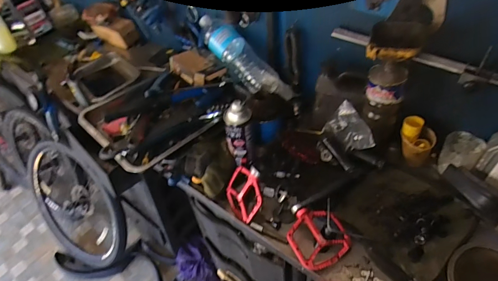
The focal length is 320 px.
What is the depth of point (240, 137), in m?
0.71
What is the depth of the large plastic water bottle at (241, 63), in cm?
92.2
